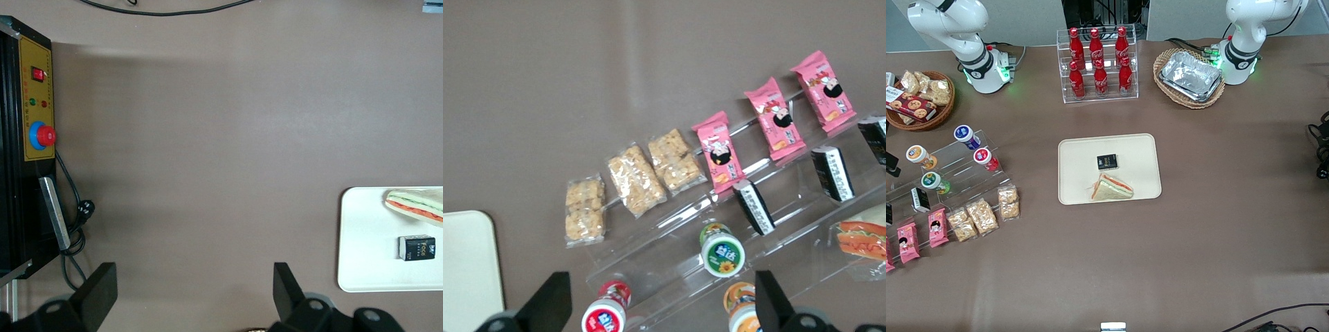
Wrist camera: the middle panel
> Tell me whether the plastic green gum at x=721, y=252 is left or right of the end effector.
right
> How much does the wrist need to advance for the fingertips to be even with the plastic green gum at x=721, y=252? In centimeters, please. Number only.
24.2
